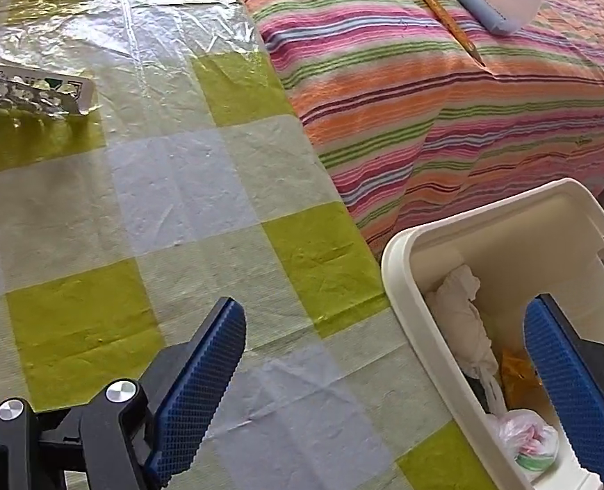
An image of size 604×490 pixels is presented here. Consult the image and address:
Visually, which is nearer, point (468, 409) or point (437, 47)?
point (468, 409)

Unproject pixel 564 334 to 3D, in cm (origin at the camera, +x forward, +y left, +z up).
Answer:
(8.5, -6.0, -2.3)

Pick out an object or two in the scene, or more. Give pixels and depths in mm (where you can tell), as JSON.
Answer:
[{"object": "pencil", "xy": [443, 18], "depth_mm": 341}, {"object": "striped sheet", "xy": [450, 73], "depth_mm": 306}, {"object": "silver empty blister pack", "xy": [12, 87]}, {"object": "checked tablecloth", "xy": [54, 254], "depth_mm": 150}]

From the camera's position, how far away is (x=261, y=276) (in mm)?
175

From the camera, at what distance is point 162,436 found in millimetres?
74

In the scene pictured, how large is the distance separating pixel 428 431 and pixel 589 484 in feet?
0.336

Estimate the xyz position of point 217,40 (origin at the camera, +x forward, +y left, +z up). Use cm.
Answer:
(23.9, 5.6, 12.2)

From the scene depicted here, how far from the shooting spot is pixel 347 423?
15.3cm

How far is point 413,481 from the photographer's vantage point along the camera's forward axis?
0.146 metres

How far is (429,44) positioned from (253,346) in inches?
10.83

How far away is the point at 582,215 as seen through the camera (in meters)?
0.284

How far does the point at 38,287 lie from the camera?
141mm

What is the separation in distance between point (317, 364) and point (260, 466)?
4.7cm

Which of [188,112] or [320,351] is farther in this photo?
[188,112]

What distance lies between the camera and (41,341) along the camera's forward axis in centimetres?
13.3

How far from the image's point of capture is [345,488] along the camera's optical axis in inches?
5.49

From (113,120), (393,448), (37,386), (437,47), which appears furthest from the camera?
(437,47)

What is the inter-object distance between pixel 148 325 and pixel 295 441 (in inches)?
2.63
